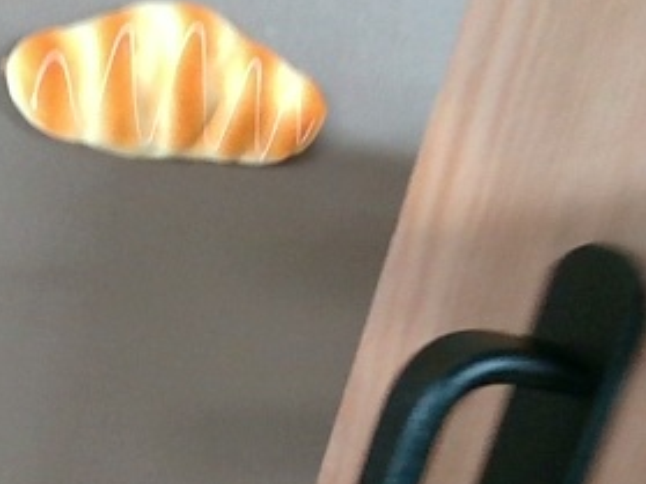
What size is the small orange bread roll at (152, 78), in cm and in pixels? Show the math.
Actual span ≈ 13.0 cm
Edges: (3, 69), (317, 89)
Span in pixels = √((317 − 3)² + (89 − 69)²) = 315 px
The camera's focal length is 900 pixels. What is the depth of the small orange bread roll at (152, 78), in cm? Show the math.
Distance from the camera = focal length × actual span / span in pixels = 900 × 13.0 / 315 = 37.1 cm
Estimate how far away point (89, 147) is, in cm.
39.0
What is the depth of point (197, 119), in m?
0.363
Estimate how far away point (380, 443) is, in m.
0.166
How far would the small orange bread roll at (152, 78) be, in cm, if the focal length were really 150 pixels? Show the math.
Distance from the camera = focal length × actual span / span in pixels = 150 × 13.0 / 315 = 6.2 cm
